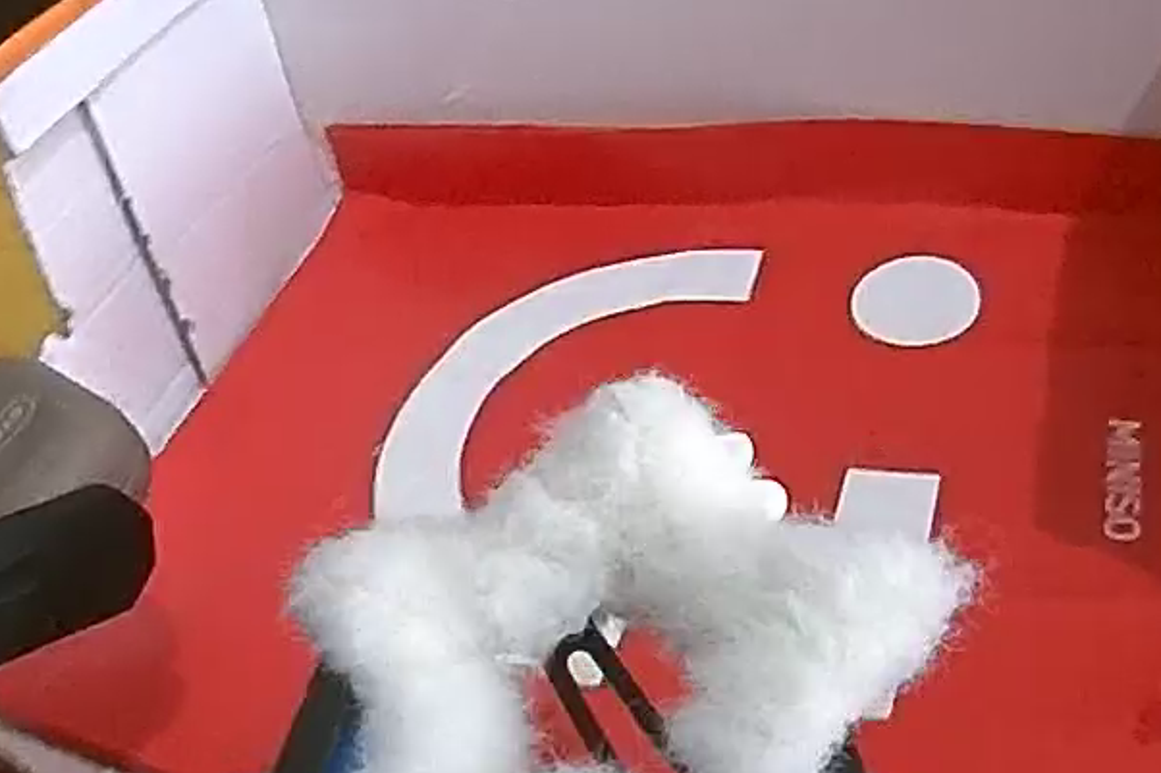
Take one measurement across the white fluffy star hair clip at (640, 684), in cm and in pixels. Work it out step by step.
Actual span ~ 5.1 cm
Edge pixels: (343, 675), (898, 692)
Span in pixels = sqrt((898 - 343)**2 + (692 - 675)**2) = 555 px
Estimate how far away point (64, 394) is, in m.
0.171
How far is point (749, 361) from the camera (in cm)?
28.4
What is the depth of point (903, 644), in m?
0.102
